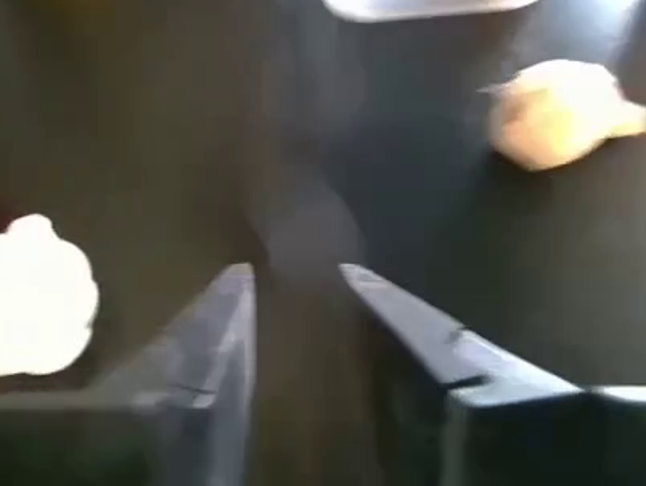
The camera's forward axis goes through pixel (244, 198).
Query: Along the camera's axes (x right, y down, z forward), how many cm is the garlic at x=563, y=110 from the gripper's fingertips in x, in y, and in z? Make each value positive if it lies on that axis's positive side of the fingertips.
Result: (11.5, -5.4, 10.2)
